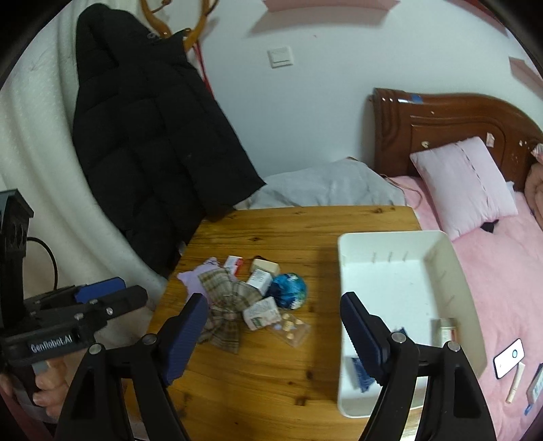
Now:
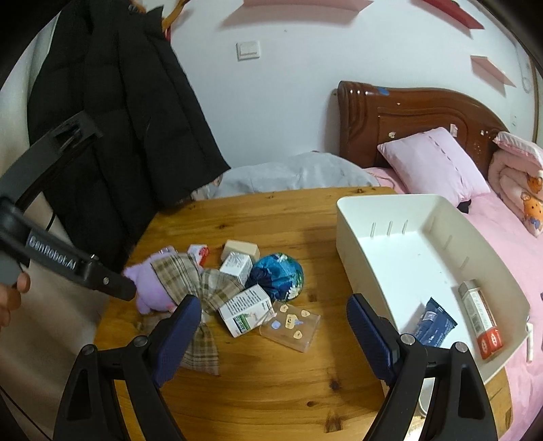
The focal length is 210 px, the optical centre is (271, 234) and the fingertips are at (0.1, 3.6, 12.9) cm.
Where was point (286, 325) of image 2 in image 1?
[284, 328]
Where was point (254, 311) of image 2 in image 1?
[265, 316]
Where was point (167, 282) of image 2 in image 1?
[209, 289]
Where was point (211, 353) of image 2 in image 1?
[234, 339]
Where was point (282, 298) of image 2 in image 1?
[288, 307]
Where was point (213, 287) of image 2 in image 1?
[241, 295]
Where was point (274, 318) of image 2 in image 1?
[277, 322]
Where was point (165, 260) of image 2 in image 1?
[208, 274]
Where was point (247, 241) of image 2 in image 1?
[270, 259]
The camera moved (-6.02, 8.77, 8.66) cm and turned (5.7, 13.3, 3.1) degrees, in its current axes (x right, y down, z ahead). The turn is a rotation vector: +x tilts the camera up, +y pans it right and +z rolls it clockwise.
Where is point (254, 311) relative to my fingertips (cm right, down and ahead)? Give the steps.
Match in image 1: (265, 316)
Lens distortion: small
Corrected for the turn = (265, 316) rotated by (-5.7, -13.3, -3.1) degrees = (219, 346)
Shift in x = 219 - 254 = -35 px
Pixels from centre = 219 - 271 = -52 px
Depth = (focal length · move right - pixels from centre · move ahead) / shift = (210 · (-6.02) - (-52) · 8.66) / (-35) = (-1264.2 - (-450.32)) / (-35) = -813.88 / (-35) = 23.3 cm
Right of the camera ≈ -2.0 cm
Down from the camera ≈ 9.0 cm
Offset = (right, down, depth) - fingertips = (-2.0, 9.0, 23.3) - (0.1, 3.6, 12.9) = (-2.1, 5.4, 10.4) cm
Would the fingertips close on that exact spot? no
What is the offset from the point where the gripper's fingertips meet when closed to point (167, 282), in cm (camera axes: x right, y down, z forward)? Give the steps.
Match in image 1: (209, 289)
Lens distortion: noticeable, but triangulation still works here
Corrected for the turn = (209, 289) rotated by (-5.7, -13.3, -3.1) degrees = (152, 324)
Shift in y = 324 - 282 = 42 px
Pixels from centre = 324 - 234 = 90 px
Depth = (focal length · move down - pixels from centre · move ahead) / shift = (210 · 8.77 - 90 · 8.66) / 42 = (1841.7 - 779.4) / 42 = 1062.3 / 42 = 25.3 cm
Right of the camera ≈ -14.1 cm
Down from the camera ≈ 6.3 cm
Offset = (right, down, depth) - fingertips = (-14.1, 6.3, 25.3) - (0.1, 3.6, 12.9) = (-14.2, 2.7, 12.4) cm
Would the fingertips close on that exact spot? no
